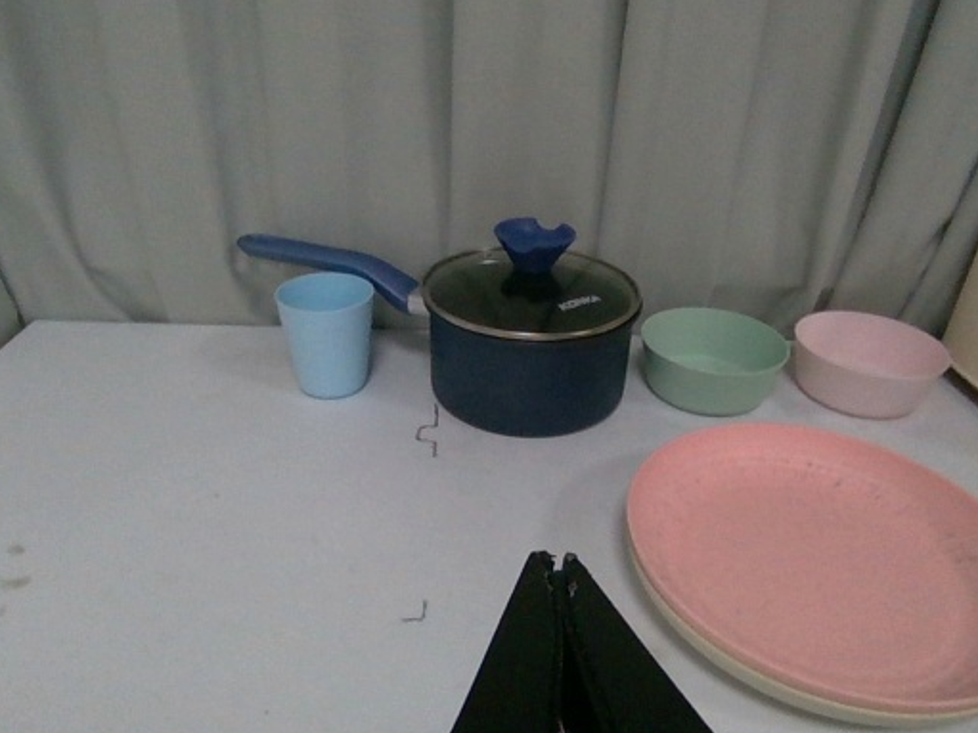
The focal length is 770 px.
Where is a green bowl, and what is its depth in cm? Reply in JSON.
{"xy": [695, 349], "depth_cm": 67.8}
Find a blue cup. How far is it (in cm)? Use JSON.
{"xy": [322, 305], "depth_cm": 63.2}
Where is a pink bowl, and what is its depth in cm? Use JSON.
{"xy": [866, 385], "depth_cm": 59.8}
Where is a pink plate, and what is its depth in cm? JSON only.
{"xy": [816, 559], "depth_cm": 46.1}
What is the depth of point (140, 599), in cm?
43.7
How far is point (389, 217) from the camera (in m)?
0.649
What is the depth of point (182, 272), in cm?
68.1
